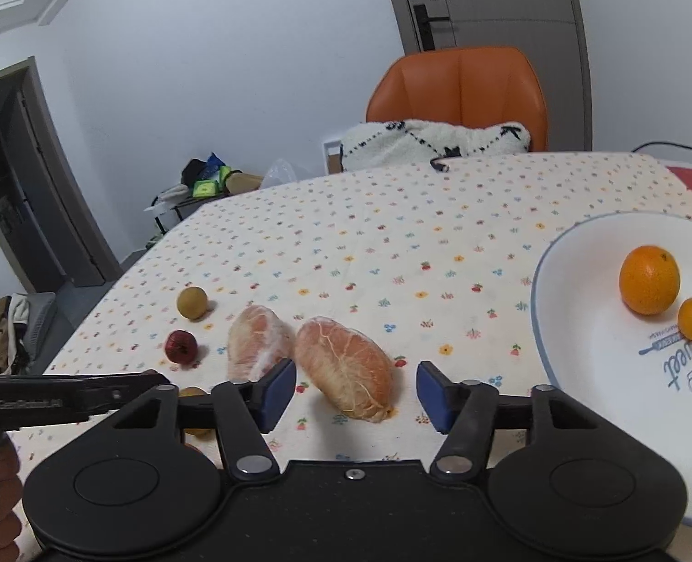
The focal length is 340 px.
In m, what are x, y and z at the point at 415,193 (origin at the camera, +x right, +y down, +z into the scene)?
(0.073, -0.093, 0.349)

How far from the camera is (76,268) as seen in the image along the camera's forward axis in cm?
235.6

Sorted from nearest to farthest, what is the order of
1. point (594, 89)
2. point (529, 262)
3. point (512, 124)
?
point (529, 262)
point (512, 124)
point (594, 89)

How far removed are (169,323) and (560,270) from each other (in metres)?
0.292

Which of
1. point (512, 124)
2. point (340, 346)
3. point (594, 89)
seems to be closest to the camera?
point (340, 346)

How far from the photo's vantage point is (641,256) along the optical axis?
134 millimetres

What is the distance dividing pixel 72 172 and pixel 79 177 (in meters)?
0.082

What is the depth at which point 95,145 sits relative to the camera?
1845 mm

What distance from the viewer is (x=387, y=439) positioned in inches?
5.65

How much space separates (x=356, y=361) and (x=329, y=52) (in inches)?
63.11

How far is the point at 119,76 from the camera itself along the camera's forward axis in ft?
4.937

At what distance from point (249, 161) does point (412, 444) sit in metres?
1.853

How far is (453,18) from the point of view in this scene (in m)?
1.105

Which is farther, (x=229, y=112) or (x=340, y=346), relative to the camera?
(x=229, y=112)

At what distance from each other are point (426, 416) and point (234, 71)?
1.835 metres

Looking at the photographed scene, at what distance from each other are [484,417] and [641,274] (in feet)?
0.462

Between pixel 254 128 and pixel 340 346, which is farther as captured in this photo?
pixel 254 128

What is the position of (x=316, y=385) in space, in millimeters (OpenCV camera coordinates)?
(-16, 56, 178)

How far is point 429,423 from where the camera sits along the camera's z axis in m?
0.144

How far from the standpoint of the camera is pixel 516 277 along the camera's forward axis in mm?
206

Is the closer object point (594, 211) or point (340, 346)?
point (340, 346)

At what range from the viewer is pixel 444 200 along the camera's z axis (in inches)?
12.65

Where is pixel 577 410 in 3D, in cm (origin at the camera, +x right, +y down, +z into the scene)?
(5.9, 3.3, 6.8)
